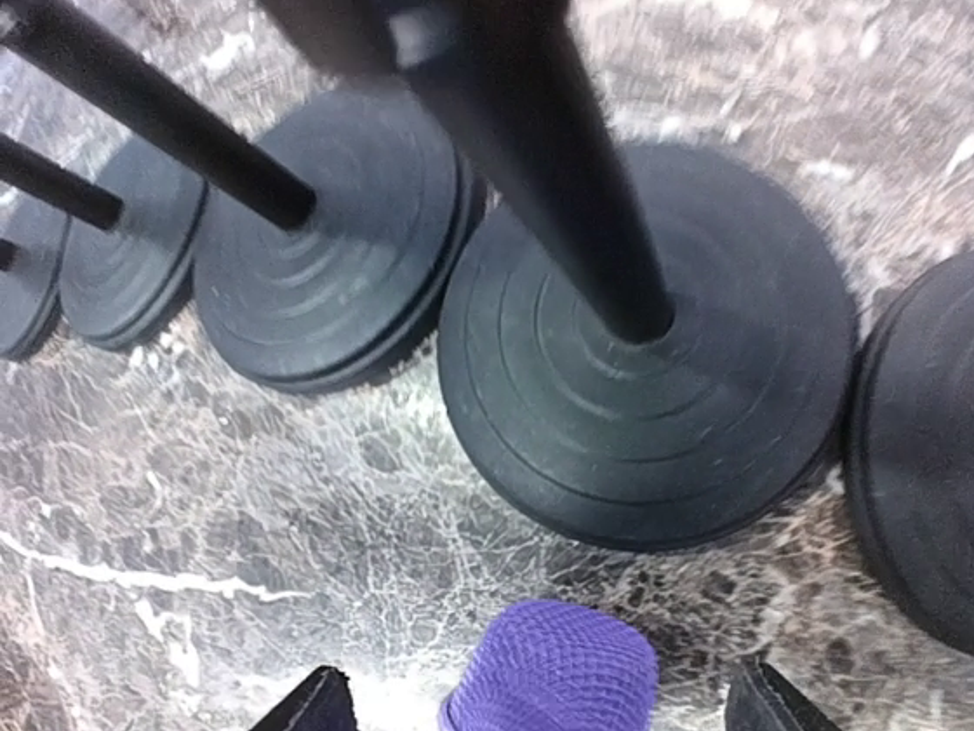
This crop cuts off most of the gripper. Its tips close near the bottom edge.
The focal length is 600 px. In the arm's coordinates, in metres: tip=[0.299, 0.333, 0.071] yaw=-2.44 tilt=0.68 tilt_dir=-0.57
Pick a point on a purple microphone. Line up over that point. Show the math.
Purple microphone: at (547, 714)
Going straight down, the gripper lands at: (565, 672)
Gap right in the picture ~ -0.003 m
Gap up in the picture ~ -0.008 m
Picture right, in the arm's axes = (cos(yaw), sin(yaw)) = (cos(-2.44), sin(-2.44)) = (-0.764, -0.645)
Picture up, in the arm's axes = (-sin(yaw), cos(yaw)) = (0.645, -0.764)
Move = gap right * picture right + gap up * picture up = -0.003 * (-0.764, -0.645) + (-0.008) * (0.645, -0.764) = (-0.003, 0.008) m
Goal = tip + move = (0.299, 0.333) + (-0.003, 0.008) = (0.296, 0.341) m
Distance to move = sqrt((-0.003)**2 + 0.008**2) = 0.009 m
Lined up to begin with (within 0.02 m)? 0.009 < 0.02, so yes
